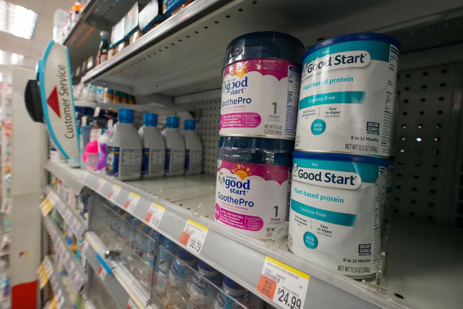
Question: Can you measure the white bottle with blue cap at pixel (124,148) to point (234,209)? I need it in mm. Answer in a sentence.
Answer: distance from the white bottle with blue cap at pixel (124,148) to point (234,209) is roughly 509 mm

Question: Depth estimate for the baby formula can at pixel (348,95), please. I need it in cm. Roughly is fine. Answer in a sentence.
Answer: The distance between the lens and the baby formula can at pixel (348,95) is 26 cm.

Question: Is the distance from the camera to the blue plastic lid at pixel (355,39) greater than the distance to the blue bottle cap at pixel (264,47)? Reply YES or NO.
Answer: NO

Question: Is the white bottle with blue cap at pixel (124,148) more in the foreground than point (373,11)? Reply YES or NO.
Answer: NO

